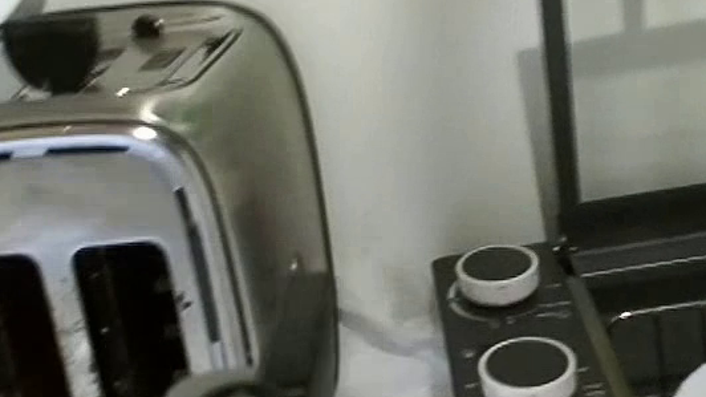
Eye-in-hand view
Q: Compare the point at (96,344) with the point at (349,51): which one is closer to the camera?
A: The point at (96,344) is closer to the camera.
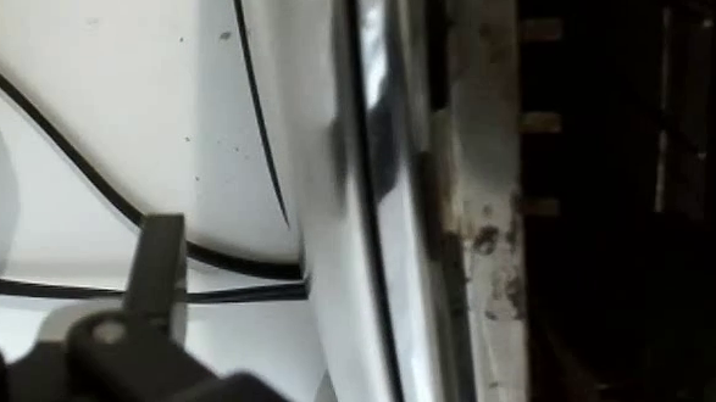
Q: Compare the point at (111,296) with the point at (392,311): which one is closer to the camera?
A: The point at (392,311) is closer to the camera.
